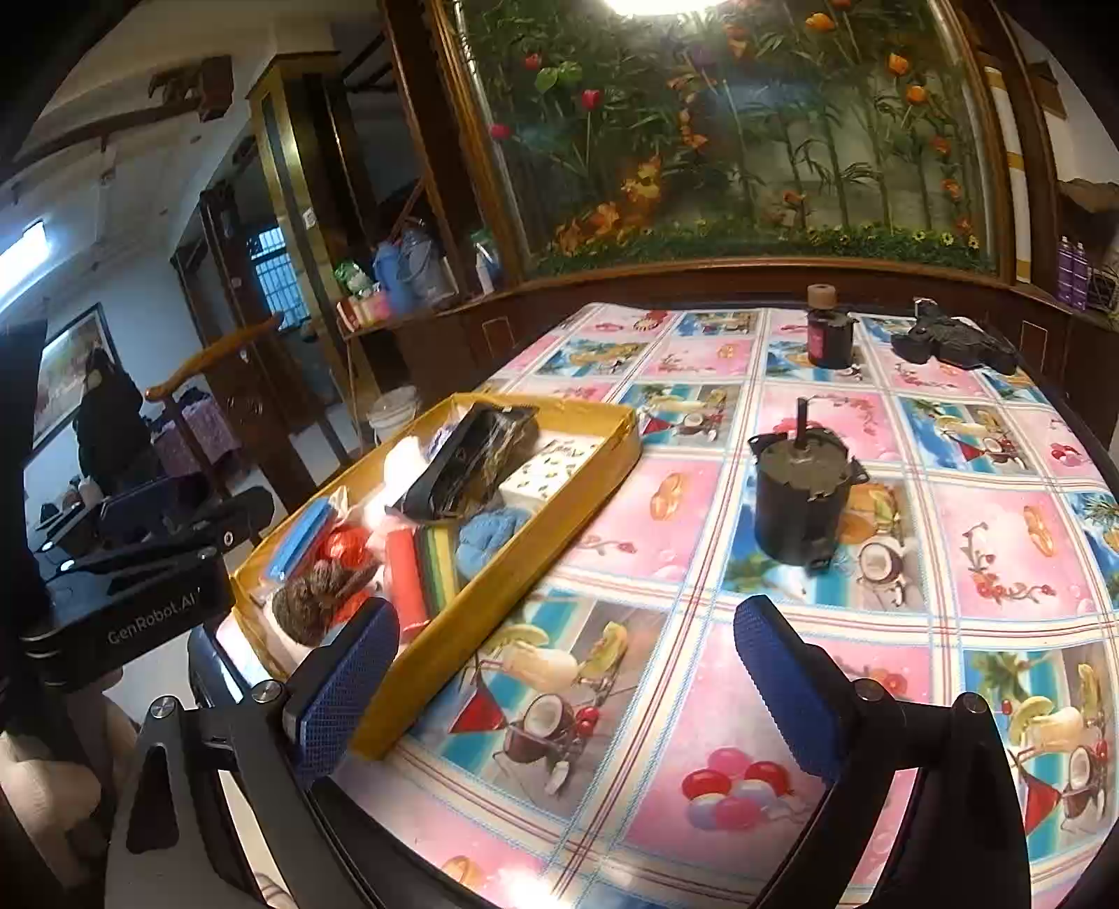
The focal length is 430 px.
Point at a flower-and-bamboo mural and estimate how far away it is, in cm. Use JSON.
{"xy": [740, 127], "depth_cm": 92.2}
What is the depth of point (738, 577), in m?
0.251
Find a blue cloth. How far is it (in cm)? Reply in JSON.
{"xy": [487, 531], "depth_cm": 28.3}
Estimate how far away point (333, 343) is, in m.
2.139
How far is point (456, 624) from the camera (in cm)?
22.7
